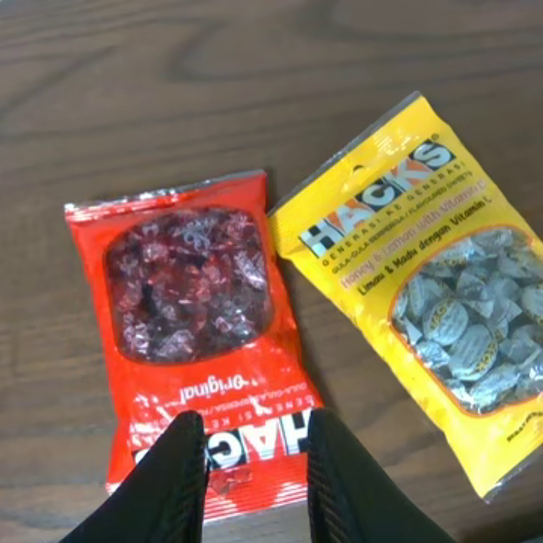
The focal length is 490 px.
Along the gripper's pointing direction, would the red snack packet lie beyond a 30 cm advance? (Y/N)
N
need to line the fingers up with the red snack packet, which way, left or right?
left
